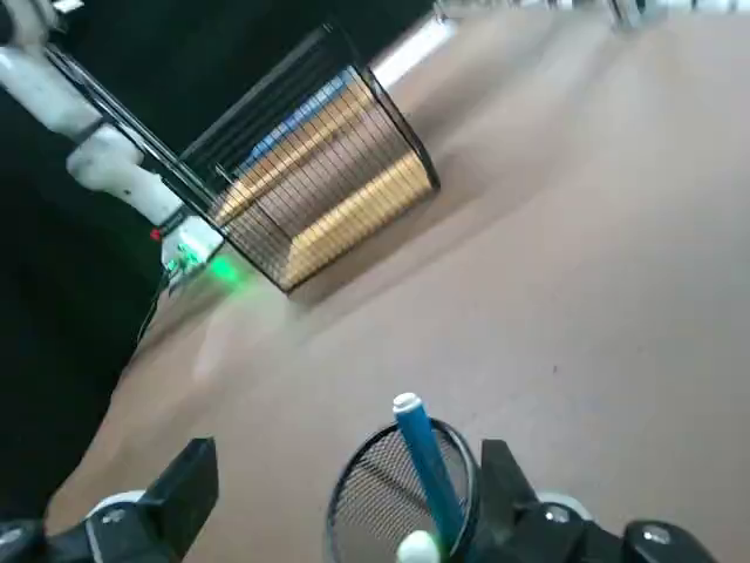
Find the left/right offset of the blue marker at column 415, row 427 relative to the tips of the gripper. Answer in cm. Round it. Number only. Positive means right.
3
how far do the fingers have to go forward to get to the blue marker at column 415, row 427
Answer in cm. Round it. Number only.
7
